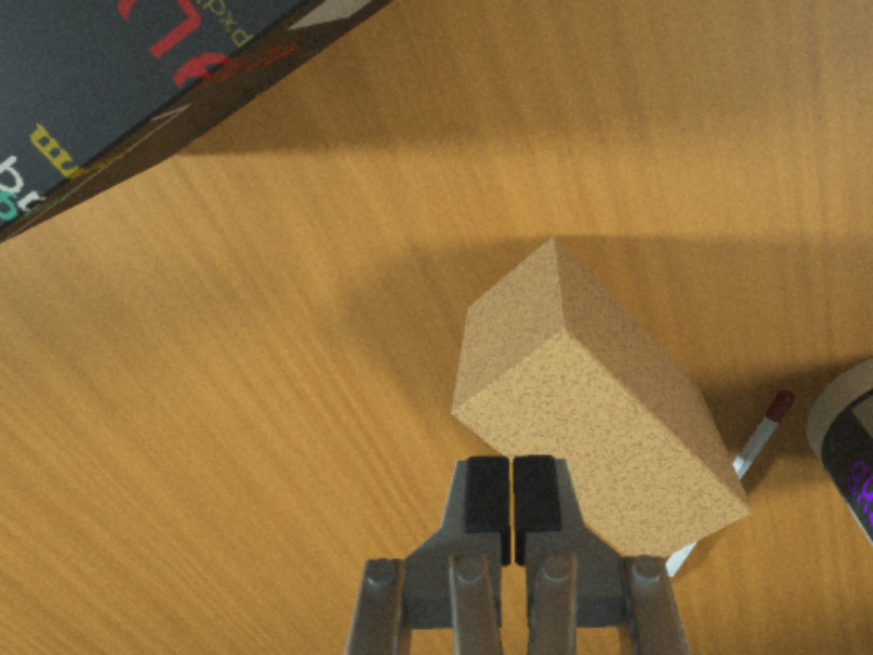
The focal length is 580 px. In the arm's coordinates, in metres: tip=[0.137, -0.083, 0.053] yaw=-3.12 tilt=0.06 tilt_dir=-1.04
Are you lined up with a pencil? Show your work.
Pencil: pixel (746, 457)
Going straight down, the gripper lands at: (515, 256)
Error right in the picture: about 0.103 m
Error up in the picture: about -0.096 m
Picture right, in the arm's axes = (cos(yaw), sin(yaw)) = (cos(-3.12), sin(-3.12)) = (-1.000, -0.022)
Picture up, in the arm's axes = (-sin(yaw), cos(yaw)) = (0.022, -1.000)
Move = error right * picture right + error up * picture up = 0.103 * (-1.000, -0.022) + (-0.096) * (0.022, -1.000) = (-0.105, 0.094) m
Target = tip + move = (0.137, -0.083) + (-0.105, 0.094) = (0.032, 0.011) m
Length of the move = sqrt((-0.105)^2 + 0.094^2) = 0.141 m
Lined up (within 0.02 m)? 0.141 >= 0.02, so no
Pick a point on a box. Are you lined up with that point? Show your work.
Box: pixel (595, 406)
Going straight down, the gripper lands at: (515, 256)
Error right in the picture: about 0.024 m
Error up in the picture: about -0.018 m
Picture right, in the arm's axes = (cos(yaw), sin(yaw)) = (cos(-3.12), sin(-3.12)) = (-1.000, -0.022)
Picture up, in the arm's axes = (-sin(yaw), cos(yaw)) = (0.022, -1.000)
Move = error right * picture right + error up * picture up = 0.024 * (-1.000, -0.022) + (-0.018) * (0.022, -1.000) = (-0.024, 0.017) m
Target = tip + move = (0.137, -0.083) + (-0.024, 0.017) = (0.113, -0.066) m
Length of the move = sqrt((-0.024)^2 + 0.017^2) = 0.029 m
Lined up (within 0.02 m)? 0.029 >= 0.02, so no
